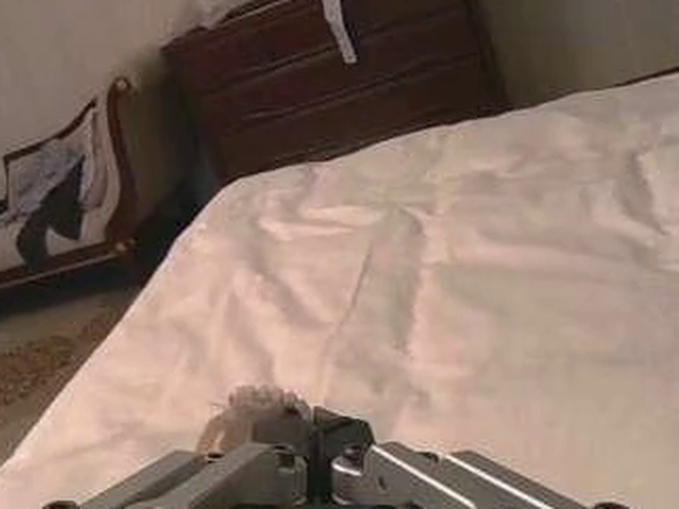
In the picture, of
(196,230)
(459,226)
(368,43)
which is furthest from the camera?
(368,43)

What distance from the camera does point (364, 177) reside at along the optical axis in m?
1.517

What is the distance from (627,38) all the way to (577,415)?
3.029 meters

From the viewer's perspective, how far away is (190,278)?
1331 millimetres

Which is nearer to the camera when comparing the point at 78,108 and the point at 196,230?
the point at 196,230

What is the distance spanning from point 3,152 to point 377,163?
3.021 metres

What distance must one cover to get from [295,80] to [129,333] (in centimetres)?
208.0

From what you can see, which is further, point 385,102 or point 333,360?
point 385,102

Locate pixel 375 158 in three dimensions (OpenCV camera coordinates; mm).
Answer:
(66, -184, 1593)

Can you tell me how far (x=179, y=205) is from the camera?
3847 mm

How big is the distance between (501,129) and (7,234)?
2540mm

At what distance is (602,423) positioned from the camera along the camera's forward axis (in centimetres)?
66.6

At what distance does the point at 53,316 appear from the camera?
3.475 m

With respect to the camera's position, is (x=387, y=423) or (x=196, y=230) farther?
(x=196, y=230)

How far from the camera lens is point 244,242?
1.397m

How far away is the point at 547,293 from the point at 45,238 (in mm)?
2761

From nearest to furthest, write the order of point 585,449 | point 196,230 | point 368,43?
point 585,449
point 196,230
point 368,43

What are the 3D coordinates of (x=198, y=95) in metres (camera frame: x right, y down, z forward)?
(-0.556, -0.625, 3.191)

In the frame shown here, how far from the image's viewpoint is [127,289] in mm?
3456

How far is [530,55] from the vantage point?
11.355 ft

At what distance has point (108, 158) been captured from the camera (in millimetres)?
3102

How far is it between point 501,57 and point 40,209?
201.5 centimetres

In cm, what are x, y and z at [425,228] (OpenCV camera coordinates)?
(12.0, -3.8, 119.0)
